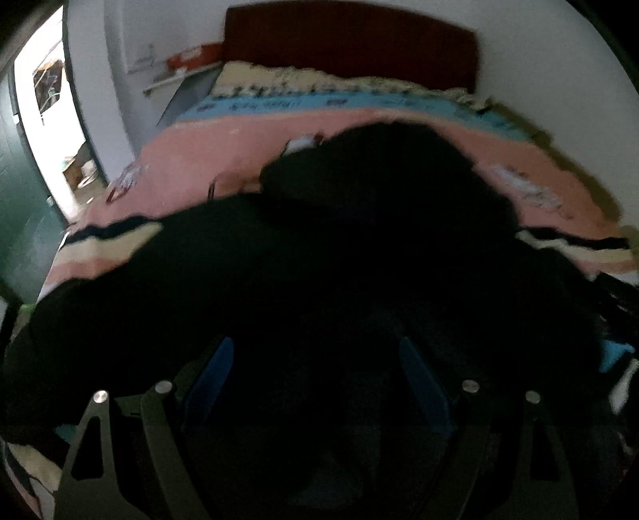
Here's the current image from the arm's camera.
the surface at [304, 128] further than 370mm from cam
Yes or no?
Yes
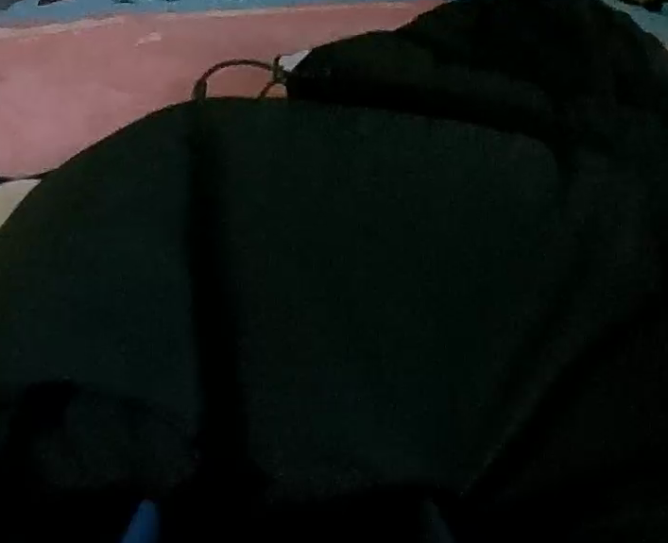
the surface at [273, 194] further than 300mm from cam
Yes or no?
No
